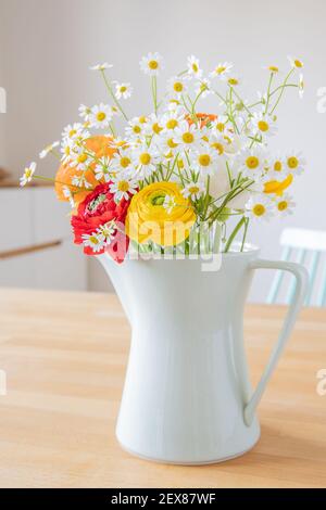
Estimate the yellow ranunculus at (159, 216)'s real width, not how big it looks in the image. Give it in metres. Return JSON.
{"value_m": 0.066}
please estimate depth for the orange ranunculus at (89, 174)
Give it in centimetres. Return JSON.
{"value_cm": 98.9}
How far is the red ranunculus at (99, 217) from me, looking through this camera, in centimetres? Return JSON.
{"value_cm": 96.3}
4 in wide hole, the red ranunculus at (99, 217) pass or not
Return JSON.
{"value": true}
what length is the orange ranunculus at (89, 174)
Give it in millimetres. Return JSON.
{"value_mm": 83}
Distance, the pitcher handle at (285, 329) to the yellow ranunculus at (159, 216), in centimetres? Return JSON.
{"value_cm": 20.2}
